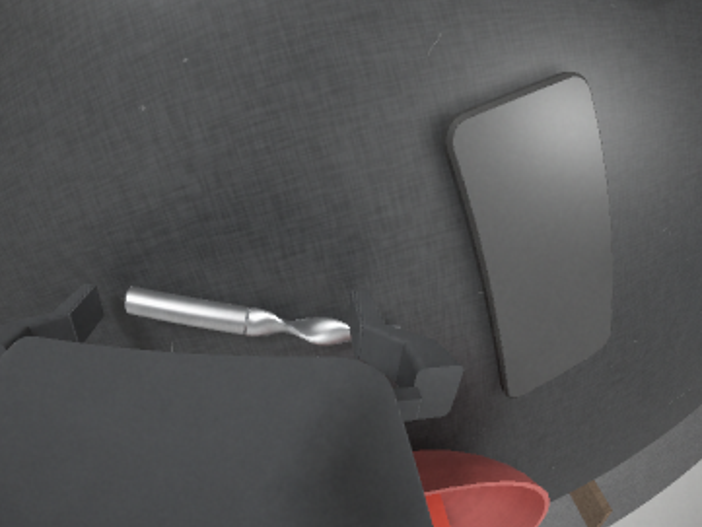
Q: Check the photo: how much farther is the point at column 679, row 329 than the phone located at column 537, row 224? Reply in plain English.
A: The gap is 2.7 inches.
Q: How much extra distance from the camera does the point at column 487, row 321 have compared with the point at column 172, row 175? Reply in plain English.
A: The point at column 487, row 321 sits 1.9 inches further back.
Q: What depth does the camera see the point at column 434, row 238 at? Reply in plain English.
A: The depth is 6.0 inches.
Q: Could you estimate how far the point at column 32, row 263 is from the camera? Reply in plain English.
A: Roughly 5.2 inches.
